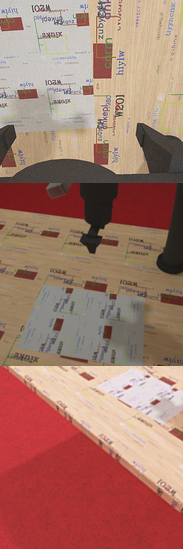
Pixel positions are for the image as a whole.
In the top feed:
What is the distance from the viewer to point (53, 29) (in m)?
0.280

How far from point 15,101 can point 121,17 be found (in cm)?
25.2

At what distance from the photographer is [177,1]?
0.873ft

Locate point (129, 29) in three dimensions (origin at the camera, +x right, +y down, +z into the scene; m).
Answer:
(0.065, -0.105, 0.282)

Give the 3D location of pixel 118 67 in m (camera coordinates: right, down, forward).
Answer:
(0.051, -0.044, 0.308)

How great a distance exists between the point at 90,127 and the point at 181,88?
20.0 cm

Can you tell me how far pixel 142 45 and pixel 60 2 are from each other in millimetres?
156

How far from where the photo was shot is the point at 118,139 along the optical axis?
372 mm

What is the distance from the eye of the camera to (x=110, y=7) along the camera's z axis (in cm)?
26.8

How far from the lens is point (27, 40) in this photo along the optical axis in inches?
11.27

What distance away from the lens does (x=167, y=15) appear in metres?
0.274

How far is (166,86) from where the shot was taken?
0.324 meters

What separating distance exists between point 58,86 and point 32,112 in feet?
0.267

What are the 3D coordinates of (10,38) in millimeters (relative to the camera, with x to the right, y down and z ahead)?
(-139, -89, 285)

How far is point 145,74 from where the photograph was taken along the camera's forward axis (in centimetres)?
31.3

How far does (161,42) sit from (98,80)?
0.432 ft

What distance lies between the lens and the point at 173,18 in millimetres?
276
